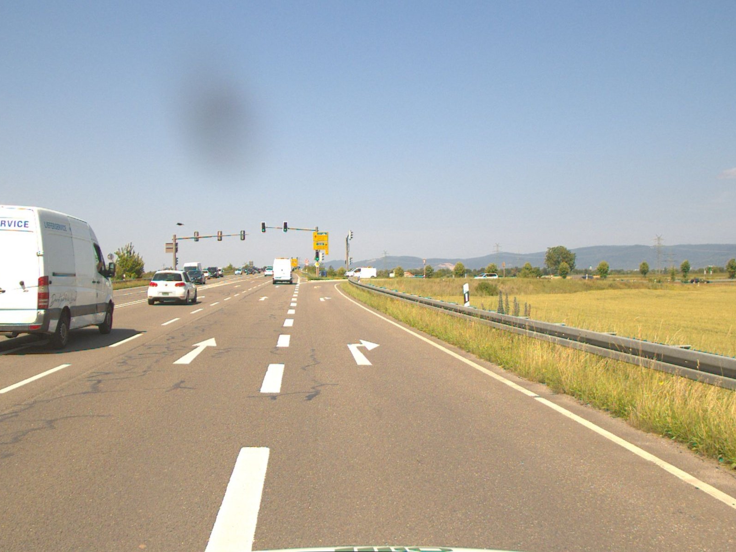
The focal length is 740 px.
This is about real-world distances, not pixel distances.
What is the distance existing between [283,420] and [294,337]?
9.98 m

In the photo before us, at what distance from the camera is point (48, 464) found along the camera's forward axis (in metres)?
5.92

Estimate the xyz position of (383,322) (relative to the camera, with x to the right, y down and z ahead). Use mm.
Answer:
(495, 1400, 23388)

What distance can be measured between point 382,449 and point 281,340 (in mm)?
10494

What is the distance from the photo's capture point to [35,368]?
11655mm

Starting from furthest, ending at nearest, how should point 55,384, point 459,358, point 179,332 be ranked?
point 179,332
point 459,358
point 55,384

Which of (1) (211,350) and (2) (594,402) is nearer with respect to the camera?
(2) (594,402)

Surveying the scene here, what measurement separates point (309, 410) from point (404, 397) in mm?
1489

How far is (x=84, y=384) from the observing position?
1000cm

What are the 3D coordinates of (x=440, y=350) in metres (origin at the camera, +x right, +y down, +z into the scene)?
(1.50, 1.46, 15.31)

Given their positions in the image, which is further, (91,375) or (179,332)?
(179,332)

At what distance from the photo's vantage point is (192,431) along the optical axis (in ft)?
23.7

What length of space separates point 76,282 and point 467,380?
855cm

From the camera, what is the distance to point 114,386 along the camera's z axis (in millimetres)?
9946

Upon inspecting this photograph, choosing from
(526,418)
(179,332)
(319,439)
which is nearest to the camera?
(319,439)

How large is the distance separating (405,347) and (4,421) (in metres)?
9.25

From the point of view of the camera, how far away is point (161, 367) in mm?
11854

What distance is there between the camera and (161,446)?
6552mm

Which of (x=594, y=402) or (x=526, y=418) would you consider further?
(x=594, y=402)

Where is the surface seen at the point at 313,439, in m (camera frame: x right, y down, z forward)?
(-0.51, 1.45, 6.91)

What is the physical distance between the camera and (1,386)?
9.82 metres

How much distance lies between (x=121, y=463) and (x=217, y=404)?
8.69 ft

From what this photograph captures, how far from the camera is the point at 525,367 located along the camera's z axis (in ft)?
38.3
